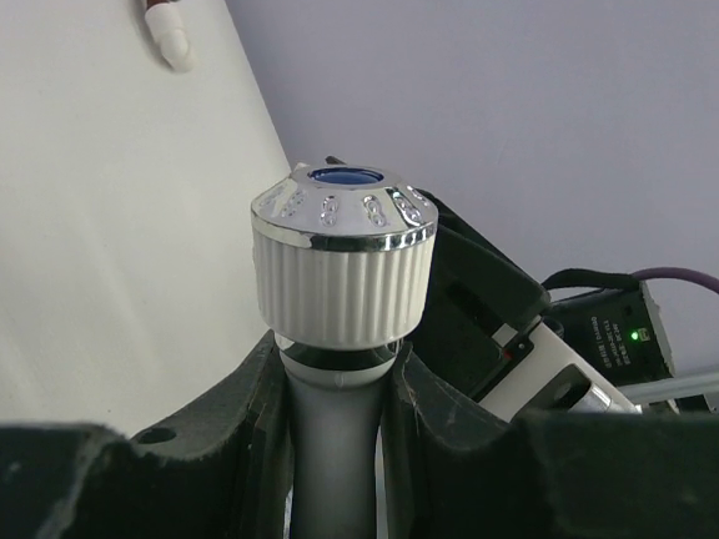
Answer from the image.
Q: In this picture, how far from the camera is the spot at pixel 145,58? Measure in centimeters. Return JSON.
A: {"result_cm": 52.4}
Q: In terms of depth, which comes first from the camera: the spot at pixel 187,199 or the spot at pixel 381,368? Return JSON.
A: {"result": "spot at pixel 381,368"}
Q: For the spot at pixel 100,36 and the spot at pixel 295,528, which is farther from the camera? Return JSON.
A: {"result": "spot at pixel 100,36"}
